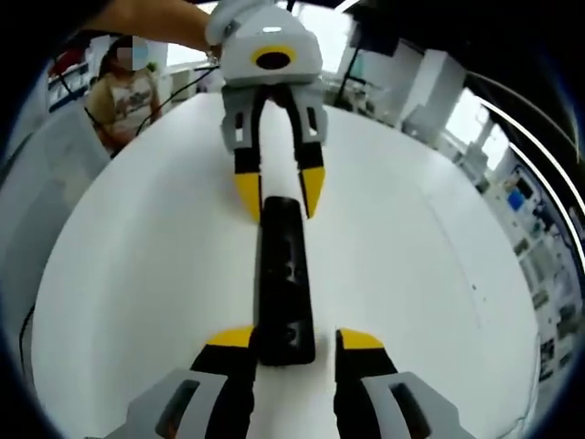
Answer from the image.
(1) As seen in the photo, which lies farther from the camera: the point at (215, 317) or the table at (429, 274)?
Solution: table at (429, 274)
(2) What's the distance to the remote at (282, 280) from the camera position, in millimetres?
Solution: 138
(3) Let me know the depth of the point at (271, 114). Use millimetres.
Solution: 393
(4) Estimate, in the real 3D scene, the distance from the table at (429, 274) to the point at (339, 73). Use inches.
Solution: 153.7
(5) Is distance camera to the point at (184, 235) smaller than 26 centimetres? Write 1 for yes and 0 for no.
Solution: 1
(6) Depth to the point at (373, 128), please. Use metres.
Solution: 0.532
